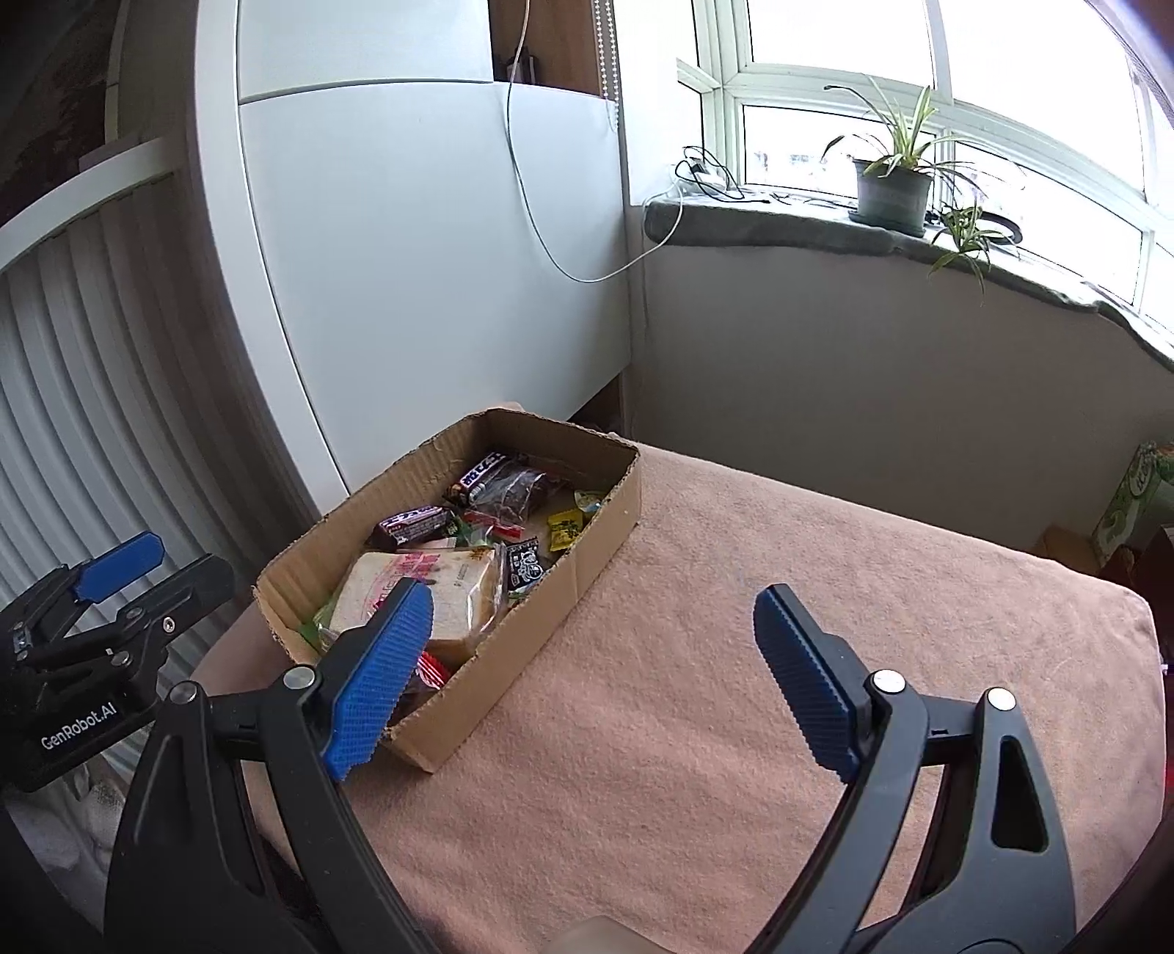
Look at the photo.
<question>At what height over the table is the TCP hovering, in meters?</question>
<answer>The tips are 0.141 m up.</answer>
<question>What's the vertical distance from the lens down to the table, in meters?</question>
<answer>The camera is at 0.248 m.</answer>
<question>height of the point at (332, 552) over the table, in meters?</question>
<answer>Its height is 0.036 m.</answer>
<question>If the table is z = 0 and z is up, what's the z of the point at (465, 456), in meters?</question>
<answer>Its height is 0.026 m.</answer>
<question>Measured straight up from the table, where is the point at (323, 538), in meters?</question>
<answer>Its height is 0.048 m.</answer>
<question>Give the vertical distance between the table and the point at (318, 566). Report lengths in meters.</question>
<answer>Its height is 0.034 m.</answer>
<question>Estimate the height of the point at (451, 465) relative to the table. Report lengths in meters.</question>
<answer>Its height is 0.027 m.</answer>
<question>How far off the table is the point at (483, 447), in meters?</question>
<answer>It's 0.023 m up.</answer>
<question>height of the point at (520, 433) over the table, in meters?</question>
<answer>It's 0.040 m up.</answer>
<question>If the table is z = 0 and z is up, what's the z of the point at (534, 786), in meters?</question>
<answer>Its height is 0.000 m.</answer>
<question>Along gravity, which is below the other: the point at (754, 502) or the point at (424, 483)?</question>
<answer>It's the point at (754, 502).</answer>
